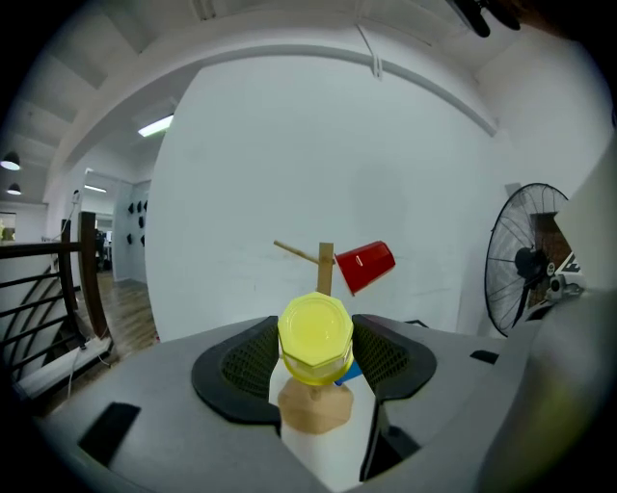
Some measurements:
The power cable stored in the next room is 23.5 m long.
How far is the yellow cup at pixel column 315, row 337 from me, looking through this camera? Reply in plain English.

Estimated at 3.2 inches.

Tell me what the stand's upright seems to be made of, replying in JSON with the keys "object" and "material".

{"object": "stand's upright", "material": "wood"}

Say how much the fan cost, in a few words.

Can't tell from the photo.

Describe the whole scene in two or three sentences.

A gripper with dark, textured fingers is at a yellow cup above a grey surface, with a wooden stand behind it that has a red cup on one side. Behind that is a large white wall, with a black fan on the right. On the left, a dark railing stands beside an opening to another area with a wooden-looking floor.

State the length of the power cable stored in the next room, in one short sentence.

The power cable is 23.5 m long.

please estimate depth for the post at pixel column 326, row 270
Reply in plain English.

Roughly 8.1 inches from the viewpoint.

